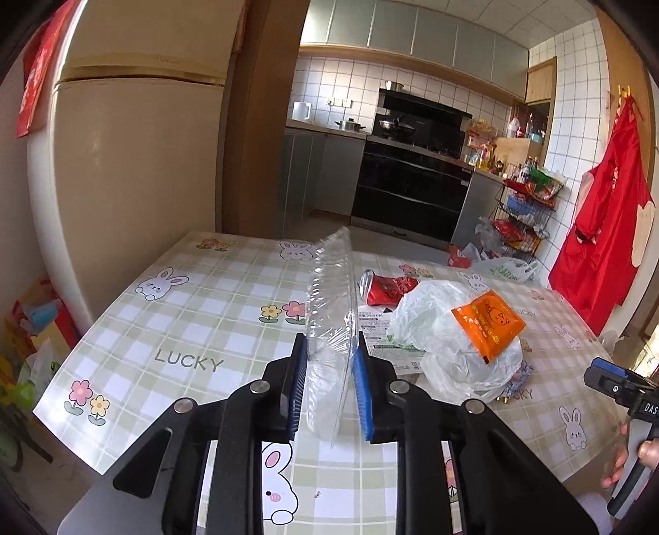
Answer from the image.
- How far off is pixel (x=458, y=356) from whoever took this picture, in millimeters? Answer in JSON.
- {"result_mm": 234}
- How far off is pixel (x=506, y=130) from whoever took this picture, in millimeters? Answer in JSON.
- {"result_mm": 1696}
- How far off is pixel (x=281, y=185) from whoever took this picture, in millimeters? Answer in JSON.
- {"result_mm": 1274}
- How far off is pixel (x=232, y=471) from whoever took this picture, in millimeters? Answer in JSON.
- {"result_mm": 42}
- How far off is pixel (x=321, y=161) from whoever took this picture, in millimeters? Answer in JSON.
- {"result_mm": 1933}
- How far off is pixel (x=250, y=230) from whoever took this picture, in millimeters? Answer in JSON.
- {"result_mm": 862}
